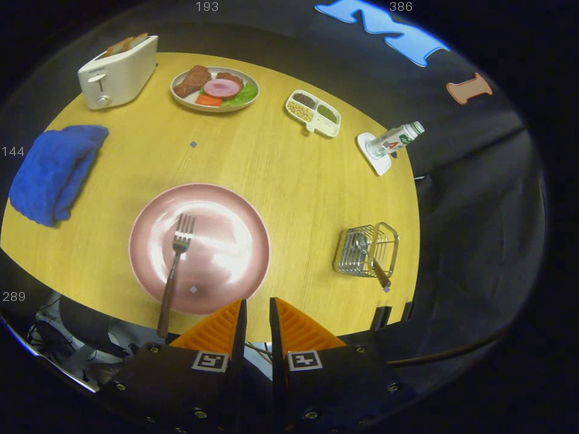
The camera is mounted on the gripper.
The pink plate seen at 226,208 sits 29 cm from the camera.
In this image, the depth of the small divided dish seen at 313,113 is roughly 46 cm.
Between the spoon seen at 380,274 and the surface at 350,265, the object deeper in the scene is the surface at 350,265.
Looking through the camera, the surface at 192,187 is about 25 cm away.
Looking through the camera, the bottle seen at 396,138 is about 45 cm away.
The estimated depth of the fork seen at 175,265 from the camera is 23 cm.
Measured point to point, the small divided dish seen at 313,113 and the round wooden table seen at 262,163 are 26 cm apart.
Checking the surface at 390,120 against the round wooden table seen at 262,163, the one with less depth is the round wooden table seen at 262,163.
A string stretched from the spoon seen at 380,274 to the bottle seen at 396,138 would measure 44 cm.
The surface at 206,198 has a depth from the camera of 27 cm.
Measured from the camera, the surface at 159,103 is 27 cm away.
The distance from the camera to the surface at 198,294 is 24 cm.
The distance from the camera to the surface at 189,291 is 23 cm.
